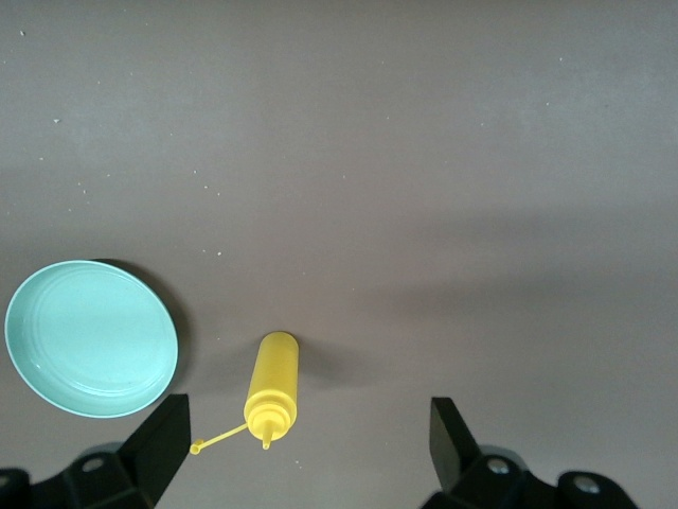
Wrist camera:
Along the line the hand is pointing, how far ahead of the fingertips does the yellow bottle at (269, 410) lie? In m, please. 0.180 m
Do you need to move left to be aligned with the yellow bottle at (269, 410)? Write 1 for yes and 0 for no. 1
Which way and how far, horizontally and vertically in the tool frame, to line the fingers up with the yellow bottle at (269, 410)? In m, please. left by 0.050 m, down by 0.095 m
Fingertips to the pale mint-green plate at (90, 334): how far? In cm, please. 44.5 cm
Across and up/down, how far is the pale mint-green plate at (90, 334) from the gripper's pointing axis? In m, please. left by 0.292 m, down by 0.074 m
